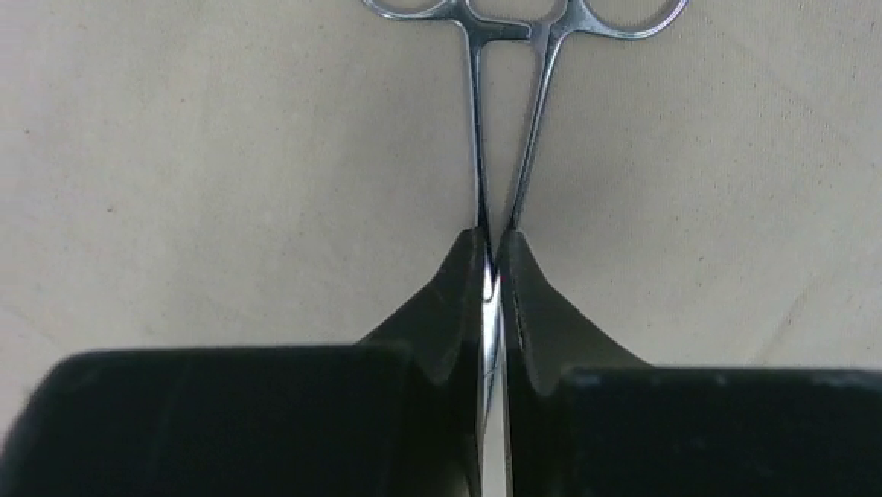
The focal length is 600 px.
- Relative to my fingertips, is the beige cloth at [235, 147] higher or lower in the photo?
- Higher.
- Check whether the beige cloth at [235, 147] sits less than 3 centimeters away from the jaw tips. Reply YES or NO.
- NO.
